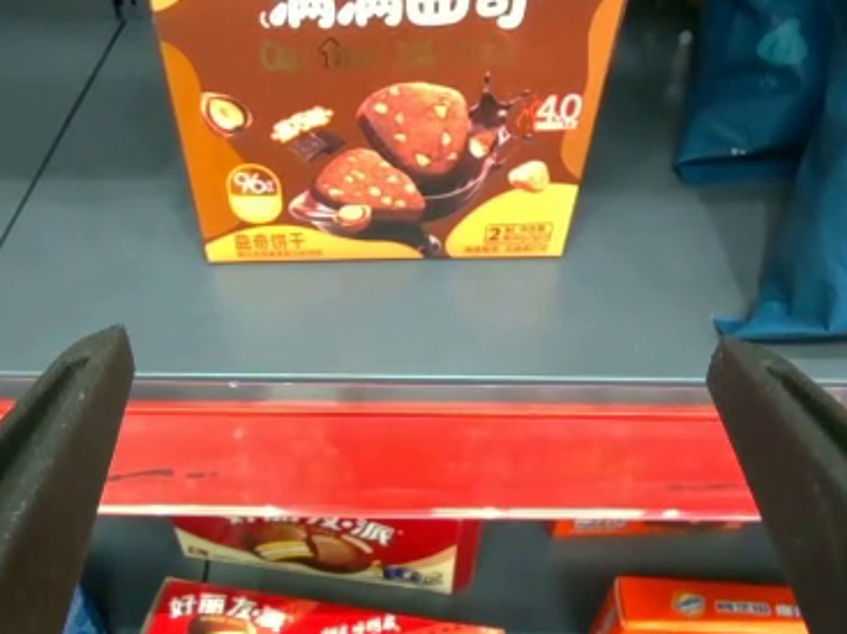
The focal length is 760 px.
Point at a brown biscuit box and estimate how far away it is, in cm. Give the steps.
Location: (384, 81)
Opposite edges: (176, 112), (596, 112)
Size in the image = 596 - 176 = 420 px
Actual size ≈ 12.7 cm
Depth = focal length * actual size / size in the image = 760 * 12.7 / 420 = 23.0 cm
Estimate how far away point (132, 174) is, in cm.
32.3
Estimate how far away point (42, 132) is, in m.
0.349
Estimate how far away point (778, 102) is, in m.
0.293
